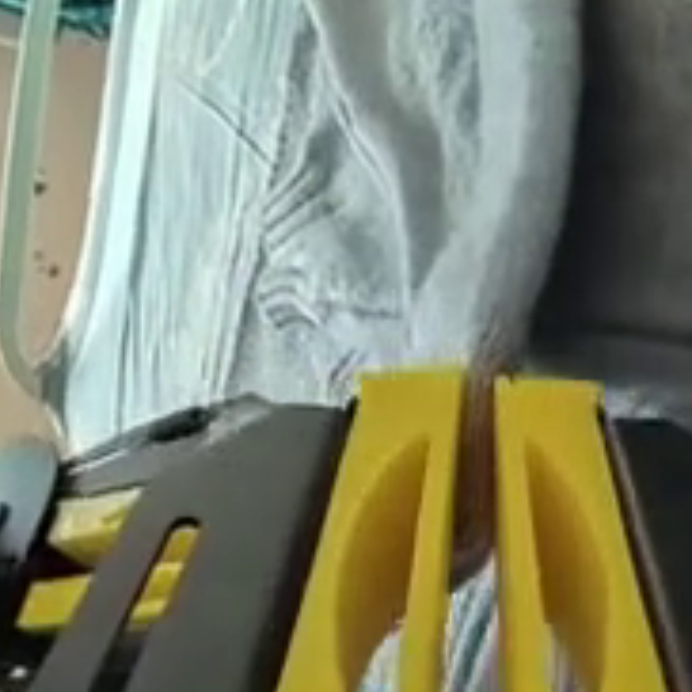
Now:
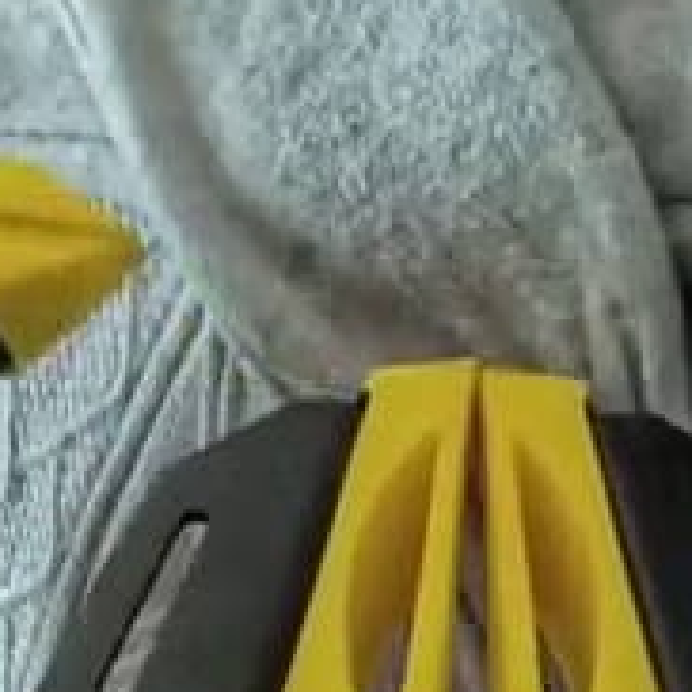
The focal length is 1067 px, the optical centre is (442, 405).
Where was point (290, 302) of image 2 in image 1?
hidden
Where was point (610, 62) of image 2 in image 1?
out of view
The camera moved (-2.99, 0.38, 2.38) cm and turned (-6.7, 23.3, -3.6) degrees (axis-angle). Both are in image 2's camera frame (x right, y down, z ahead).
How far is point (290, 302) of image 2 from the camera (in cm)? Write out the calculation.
Same point in image 1: hidden, so can't triangulate
Depth: about 20.3 cm
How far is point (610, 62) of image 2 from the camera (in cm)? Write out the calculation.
Same point in image 1: out of view, so can't triangulate
Depth: about 16.8 cm
